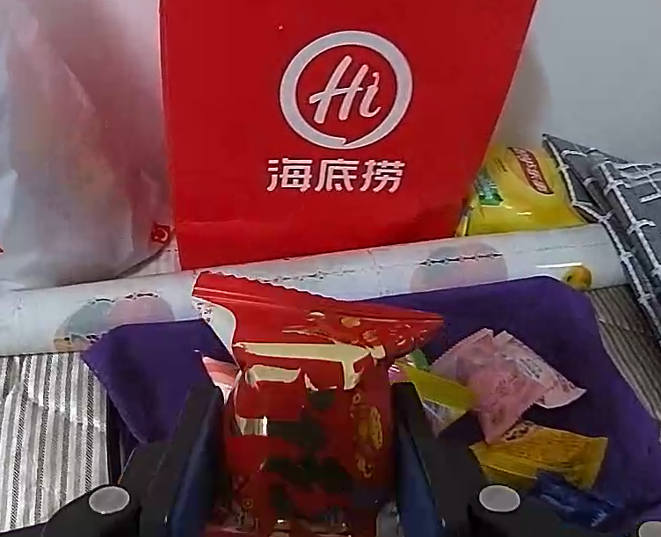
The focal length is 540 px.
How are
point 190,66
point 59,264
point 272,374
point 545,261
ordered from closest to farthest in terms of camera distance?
point 272,374, point 190,66, point 59,264, point 545,261

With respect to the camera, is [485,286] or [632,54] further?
[632,54]

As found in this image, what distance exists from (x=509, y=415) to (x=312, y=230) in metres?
0.19

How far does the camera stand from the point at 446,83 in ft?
1.09

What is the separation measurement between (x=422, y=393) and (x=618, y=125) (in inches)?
17.90

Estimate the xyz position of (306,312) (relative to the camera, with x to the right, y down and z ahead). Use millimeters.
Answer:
(-5, 9, 115)

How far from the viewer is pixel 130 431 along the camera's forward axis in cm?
28.1

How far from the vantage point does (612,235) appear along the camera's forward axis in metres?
0.44

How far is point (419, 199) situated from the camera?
1.305 feet

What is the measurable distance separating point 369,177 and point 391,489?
11.72 inches

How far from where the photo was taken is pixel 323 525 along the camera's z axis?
9.5 cm

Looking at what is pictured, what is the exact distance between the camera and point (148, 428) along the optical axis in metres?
0.29

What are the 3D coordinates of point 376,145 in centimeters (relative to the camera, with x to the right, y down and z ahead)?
(3.1, -8.2, 35.7)

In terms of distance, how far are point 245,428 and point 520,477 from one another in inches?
9.24

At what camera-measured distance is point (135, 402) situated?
0.974ft

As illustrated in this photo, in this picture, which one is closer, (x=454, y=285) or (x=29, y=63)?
(x=29, y=63)

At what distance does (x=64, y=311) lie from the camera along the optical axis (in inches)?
12.39
